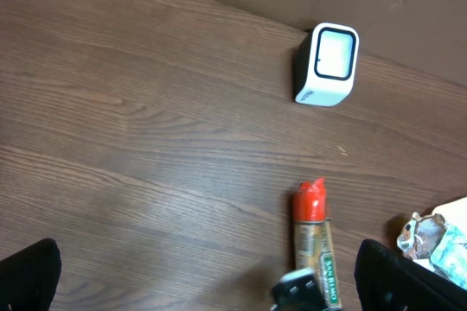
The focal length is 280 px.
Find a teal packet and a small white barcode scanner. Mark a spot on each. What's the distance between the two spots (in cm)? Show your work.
Teal packet: pixel (455, 256), depth ≈ 47.5 cm
Small white barcode scanner: pixel (324, 64), depth ≈ 47.7 cm
Offset across the image ≈ 39.7 cm
Depth offset = 47.7 − 47.5 = 0.2 cm
Total distance = √(offset across the image² + depth offset²) = √(39.7² + 0.2²) = 39.7 cm
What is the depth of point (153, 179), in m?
0.448
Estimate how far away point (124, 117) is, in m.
0.461
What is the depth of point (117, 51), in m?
0.485
